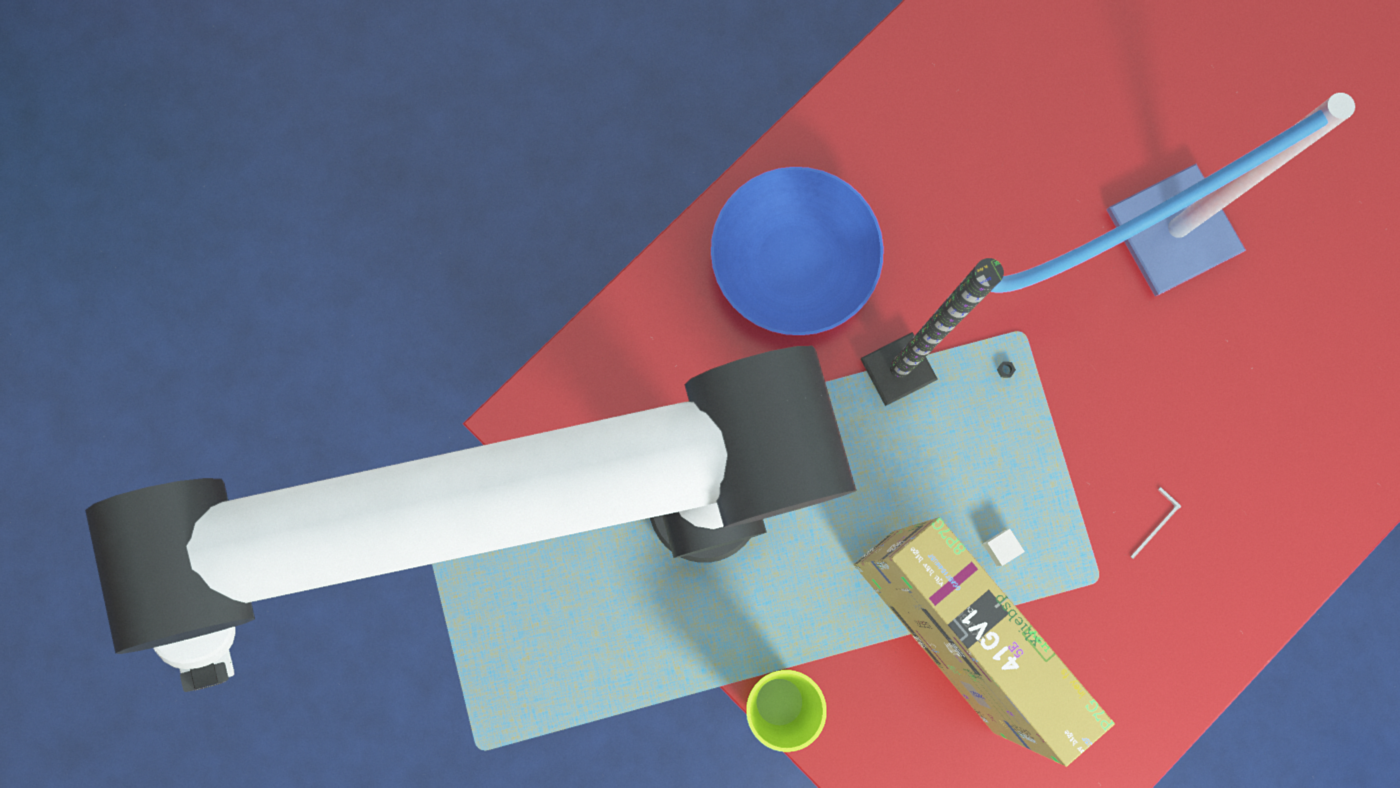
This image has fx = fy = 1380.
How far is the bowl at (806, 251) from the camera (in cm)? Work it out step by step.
Real size ~ 17.8 cm
Edges: (711, 251), (882, 251)
Size in pixels = 882 - 711 = 171 px
Distance = focal length * real size / size in pixels = 1380 * 17.8 / 171 = 143.6 cm
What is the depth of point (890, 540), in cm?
133.3
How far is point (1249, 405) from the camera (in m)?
1.45
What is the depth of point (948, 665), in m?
1.33
